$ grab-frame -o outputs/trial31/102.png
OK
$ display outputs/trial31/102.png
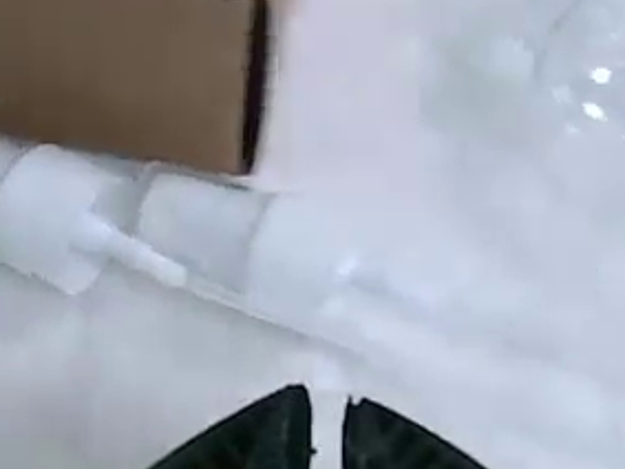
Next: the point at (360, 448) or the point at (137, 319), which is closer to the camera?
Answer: point at (360, 448)
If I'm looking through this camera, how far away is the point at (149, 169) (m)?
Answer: 0.204
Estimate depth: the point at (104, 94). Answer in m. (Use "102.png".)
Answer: 0.187
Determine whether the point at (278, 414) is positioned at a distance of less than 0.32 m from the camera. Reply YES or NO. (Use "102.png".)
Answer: YES.
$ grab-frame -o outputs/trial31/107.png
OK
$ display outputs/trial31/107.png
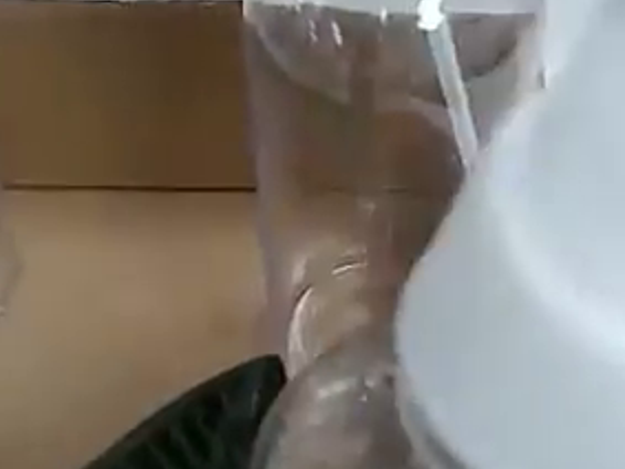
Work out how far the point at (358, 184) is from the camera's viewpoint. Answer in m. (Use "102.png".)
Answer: 0.218
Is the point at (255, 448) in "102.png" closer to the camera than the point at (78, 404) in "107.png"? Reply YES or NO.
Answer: YES.
